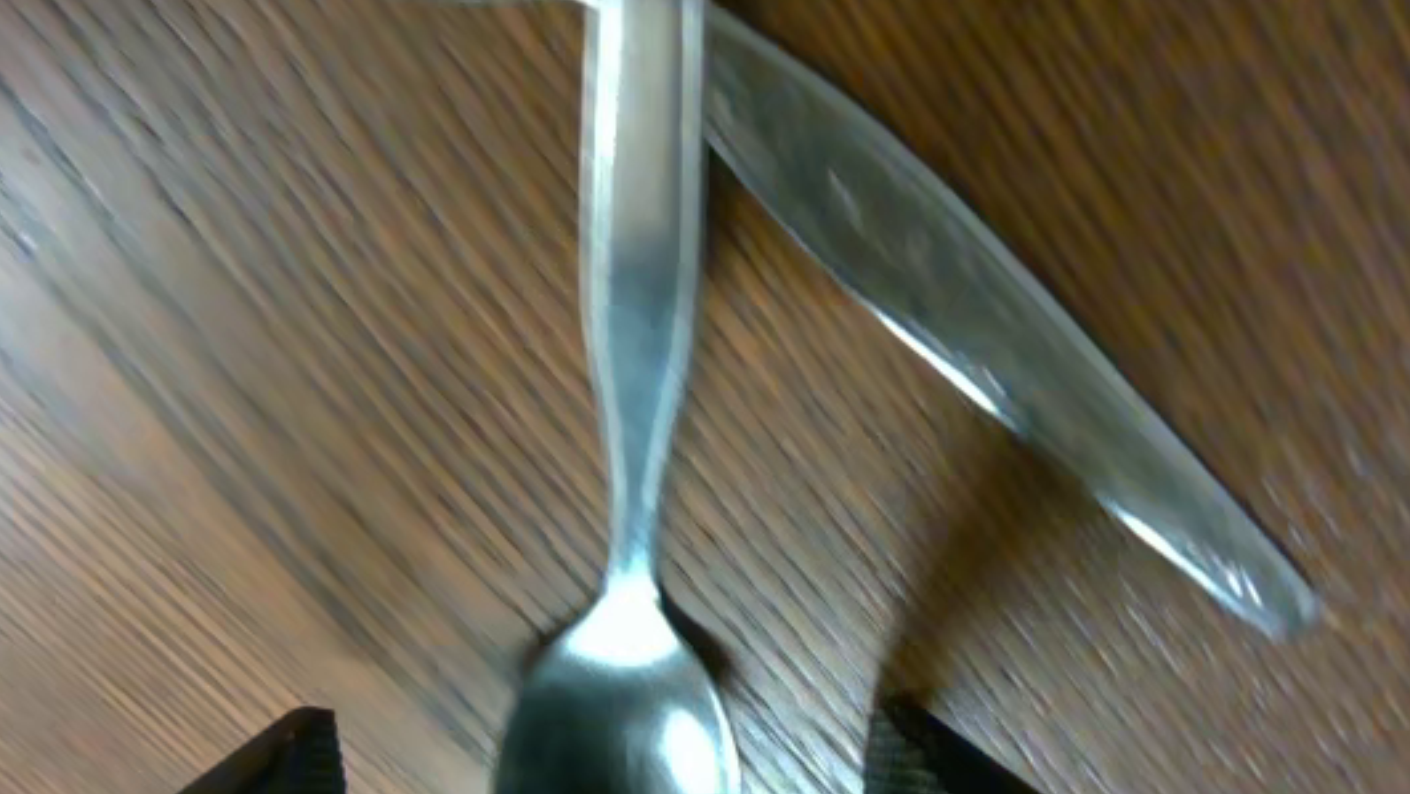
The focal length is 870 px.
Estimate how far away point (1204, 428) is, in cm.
7.9
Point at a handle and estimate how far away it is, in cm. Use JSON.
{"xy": [646, 19], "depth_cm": 7.2}
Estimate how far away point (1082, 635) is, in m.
0.088
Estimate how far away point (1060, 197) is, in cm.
7.3
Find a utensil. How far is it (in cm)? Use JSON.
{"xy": [869, 213], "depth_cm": 7.6}
